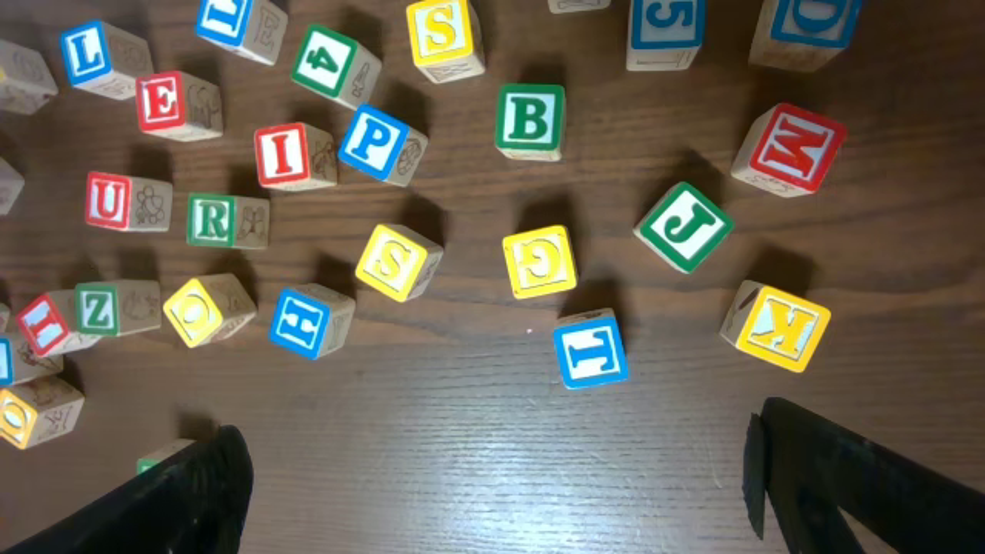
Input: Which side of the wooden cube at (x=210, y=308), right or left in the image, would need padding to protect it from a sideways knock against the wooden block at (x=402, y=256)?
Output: right
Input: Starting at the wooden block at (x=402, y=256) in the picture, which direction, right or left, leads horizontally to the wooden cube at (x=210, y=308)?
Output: left
